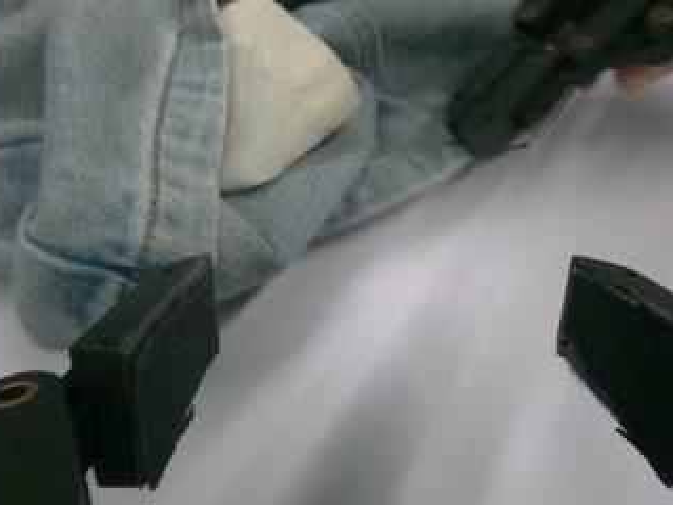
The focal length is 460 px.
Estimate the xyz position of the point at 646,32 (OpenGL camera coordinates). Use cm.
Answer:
(9.9, 7.0, -14.1)

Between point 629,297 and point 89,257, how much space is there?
0.413 ft

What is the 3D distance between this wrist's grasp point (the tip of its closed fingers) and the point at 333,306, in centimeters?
5.2

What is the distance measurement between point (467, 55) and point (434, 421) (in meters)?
0.16

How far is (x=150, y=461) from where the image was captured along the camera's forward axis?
0.07 m

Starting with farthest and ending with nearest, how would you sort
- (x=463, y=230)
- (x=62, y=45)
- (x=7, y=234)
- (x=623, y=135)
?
(x=623, y=135), (x=463, y=230), (x=7, y=234), (x=62, y=45)

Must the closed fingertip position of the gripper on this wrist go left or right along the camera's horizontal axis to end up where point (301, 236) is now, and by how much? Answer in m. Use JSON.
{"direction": "left", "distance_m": 0.024}

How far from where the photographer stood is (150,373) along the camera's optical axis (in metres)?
0.07

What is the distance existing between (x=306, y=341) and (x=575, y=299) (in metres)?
0.09

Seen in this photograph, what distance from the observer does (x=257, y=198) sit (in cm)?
15.1

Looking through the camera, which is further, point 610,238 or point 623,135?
point 623,135

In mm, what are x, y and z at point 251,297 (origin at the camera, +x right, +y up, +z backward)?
(-30, -16, -160)

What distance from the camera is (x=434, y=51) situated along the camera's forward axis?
0.21 metres

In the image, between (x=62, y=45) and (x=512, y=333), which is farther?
(x=512, y=333)

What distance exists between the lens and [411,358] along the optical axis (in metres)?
0.15

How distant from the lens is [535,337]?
164mm

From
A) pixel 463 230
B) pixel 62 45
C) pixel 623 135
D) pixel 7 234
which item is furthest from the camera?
pixel 623 135

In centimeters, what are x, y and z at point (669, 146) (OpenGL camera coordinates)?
(18.0, 5.7, -23.9)

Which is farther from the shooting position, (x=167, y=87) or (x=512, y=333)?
(x=512, y=333)

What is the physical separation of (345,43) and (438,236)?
90mm

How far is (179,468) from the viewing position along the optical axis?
12.8cm

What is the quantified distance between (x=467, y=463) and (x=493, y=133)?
0.12 meters

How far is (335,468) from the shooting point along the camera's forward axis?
13.2 centimetres

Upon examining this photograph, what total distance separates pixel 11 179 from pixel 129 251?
5.8 centimetres

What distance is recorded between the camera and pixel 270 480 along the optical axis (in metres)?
0.13

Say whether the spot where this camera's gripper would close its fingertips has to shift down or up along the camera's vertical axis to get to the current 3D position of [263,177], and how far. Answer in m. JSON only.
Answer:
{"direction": "up", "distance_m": 0.032}

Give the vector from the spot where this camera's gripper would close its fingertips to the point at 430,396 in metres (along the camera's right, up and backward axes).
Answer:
(0.018, -0.039, -0.034)
